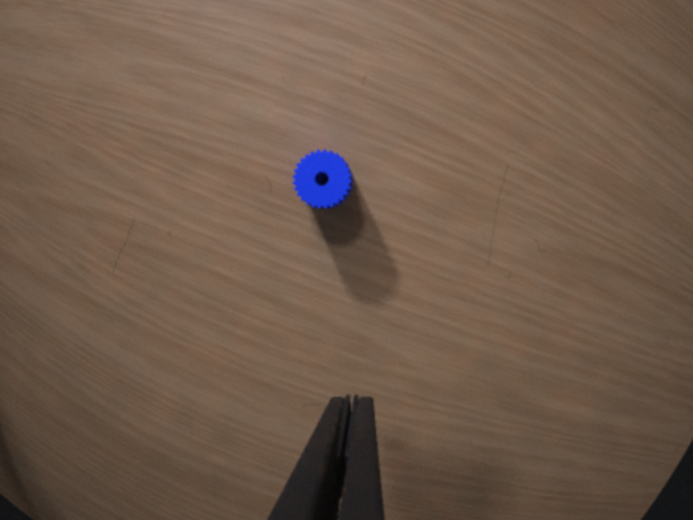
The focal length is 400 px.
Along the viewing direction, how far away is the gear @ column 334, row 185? approximately 0.152 metres
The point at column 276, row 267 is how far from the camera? approximately 0.181 metres
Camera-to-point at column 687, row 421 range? approximately 0.181 metres
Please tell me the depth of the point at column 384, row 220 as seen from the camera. approximately 0.176 metres
